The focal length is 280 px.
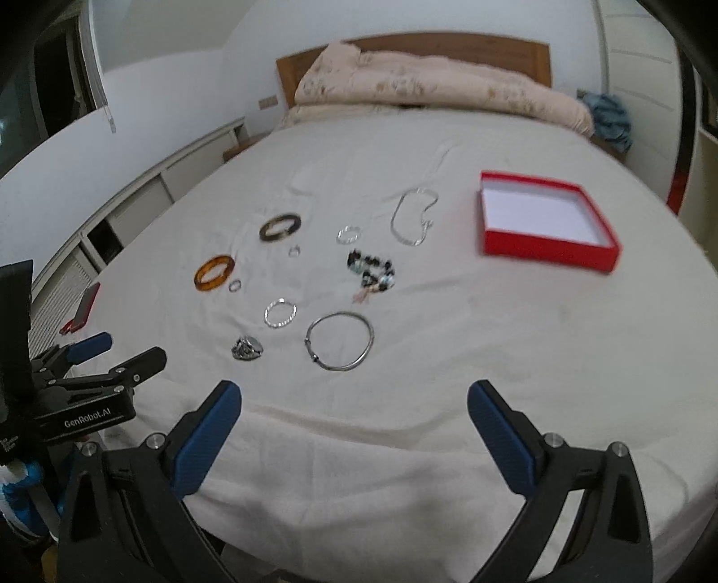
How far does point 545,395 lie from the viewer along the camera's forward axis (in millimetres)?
185

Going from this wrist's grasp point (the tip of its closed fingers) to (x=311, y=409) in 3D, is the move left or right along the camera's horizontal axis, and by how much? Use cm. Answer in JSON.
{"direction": "left", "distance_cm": 3.9}

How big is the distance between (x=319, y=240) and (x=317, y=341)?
0.183 meters

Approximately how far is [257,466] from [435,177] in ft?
1.802

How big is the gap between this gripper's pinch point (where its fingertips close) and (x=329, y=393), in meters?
0.113

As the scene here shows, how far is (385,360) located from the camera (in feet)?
0.799

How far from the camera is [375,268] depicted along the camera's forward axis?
33.2 cm

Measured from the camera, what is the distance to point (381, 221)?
40.6 cm

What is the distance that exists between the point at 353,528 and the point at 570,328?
0.271 m

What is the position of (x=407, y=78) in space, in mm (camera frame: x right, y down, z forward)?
(266, -1142, 1045)

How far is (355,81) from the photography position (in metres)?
1.143

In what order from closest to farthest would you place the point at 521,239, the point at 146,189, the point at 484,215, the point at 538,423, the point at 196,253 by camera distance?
the point at 538,423 < the point at 521,239 < the point at 484,215 < the point at 196,253 < the point at 146,189

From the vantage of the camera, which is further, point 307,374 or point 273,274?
point 273,274

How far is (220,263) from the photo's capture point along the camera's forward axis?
0.414 metres

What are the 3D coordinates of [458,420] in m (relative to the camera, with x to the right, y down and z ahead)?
(0.081, 0.094, 0.192)

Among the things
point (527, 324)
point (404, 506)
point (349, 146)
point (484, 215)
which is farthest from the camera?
point (349, 146)

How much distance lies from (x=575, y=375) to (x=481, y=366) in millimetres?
99

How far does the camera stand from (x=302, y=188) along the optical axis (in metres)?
0.566

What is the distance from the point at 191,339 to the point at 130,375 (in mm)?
194

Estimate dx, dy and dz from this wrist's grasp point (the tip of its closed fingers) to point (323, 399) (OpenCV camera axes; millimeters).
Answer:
(-28, 49, 98)

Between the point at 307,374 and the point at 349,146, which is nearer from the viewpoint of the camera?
the point at 307,374

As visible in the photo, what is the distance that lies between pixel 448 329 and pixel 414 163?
0.474m

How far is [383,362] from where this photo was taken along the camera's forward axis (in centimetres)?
24.3

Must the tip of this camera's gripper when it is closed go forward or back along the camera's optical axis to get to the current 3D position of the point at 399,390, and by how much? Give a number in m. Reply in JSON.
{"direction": "forward", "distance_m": 0.092}

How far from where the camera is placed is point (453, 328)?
25.4 centimetres

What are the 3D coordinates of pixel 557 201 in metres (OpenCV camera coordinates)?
(0.367, -0.182, 0.375)

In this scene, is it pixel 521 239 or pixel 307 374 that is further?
pixel 521 239
